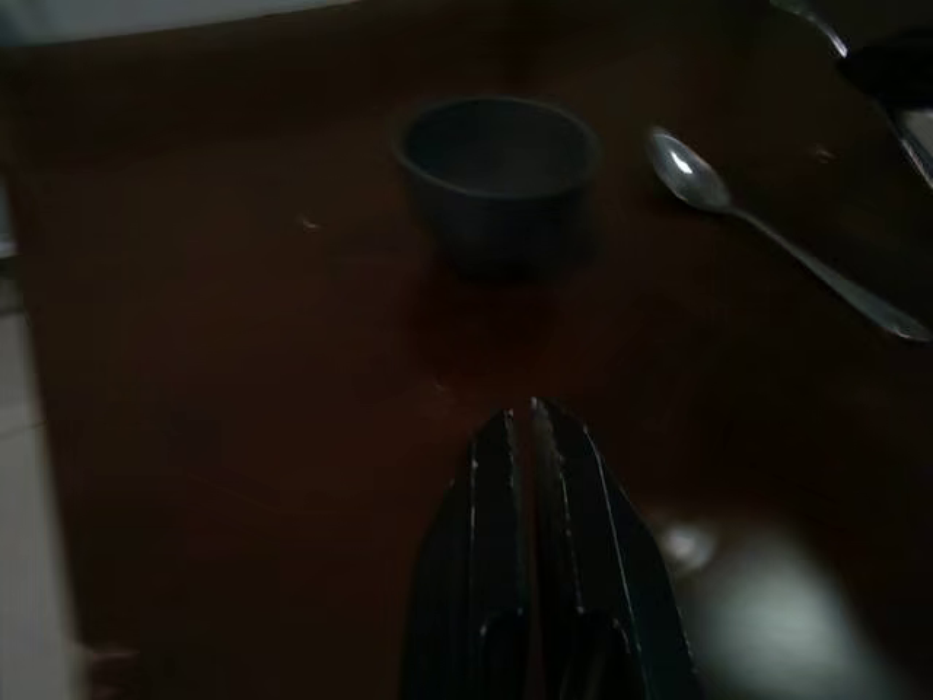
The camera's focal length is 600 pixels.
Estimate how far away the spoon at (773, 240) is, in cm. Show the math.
Actual span ~ 18.9 cm
Edge pixels: (647, 145), (902, 338)
Span in the image = sqrt((902 - 647)**2 + (338 - 145)**2) = 320 px
Depth = focal length * actual span / span in the image = 600 * 18.9 / 320 = 35.4 cm
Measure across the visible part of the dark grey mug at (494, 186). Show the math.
Actual span ~ 8.7 cm
Edge pixels: (407, 186), (586, 186)
Span in the image = 586 - 407 = 179 px
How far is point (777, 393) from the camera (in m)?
0.288
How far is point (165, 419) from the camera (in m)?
0.266
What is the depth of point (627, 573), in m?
0.069
